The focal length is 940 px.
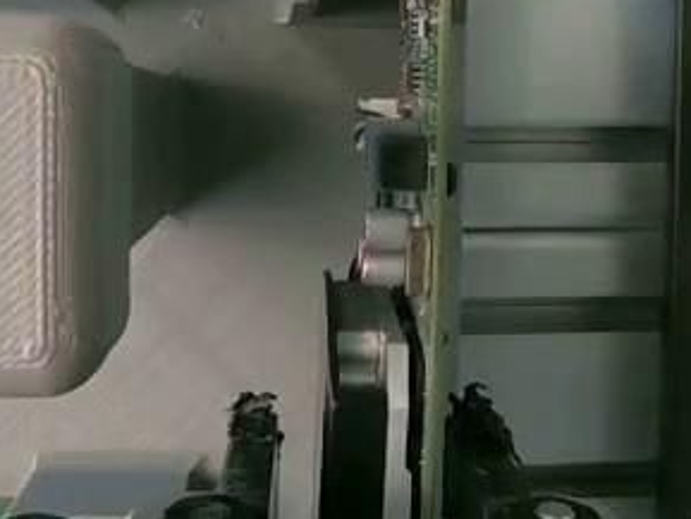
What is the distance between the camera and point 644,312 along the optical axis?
0.221 meters

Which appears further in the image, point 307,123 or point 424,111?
point 307,123

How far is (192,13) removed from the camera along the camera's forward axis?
20.1 cm

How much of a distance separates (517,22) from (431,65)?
0.086 metres

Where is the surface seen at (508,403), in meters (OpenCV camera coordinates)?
(0.038, 0.033, 0.224)

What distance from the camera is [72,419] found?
213mm

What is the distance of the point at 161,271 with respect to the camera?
20.9cm

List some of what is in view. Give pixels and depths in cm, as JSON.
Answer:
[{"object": "gpu", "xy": [386, 314], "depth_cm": 14.2}]

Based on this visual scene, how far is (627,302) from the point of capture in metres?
0.221

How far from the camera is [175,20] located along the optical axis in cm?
20.1

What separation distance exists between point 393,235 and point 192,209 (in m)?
0.078

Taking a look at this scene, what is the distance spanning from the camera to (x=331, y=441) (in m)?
0.140

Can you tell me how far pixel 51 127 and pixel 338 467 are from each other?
85 millimetres

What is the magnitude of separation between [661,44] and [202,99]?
10.5 centimetres

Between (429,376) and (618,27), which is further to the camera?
(618,27)

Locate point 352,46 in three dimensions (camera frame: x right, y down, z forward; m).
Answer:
(0.002, -0.047, 0.205)

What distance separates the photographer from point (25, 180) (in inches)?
2.63

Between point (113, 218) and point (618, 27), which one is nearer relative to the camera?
point (113, 218)
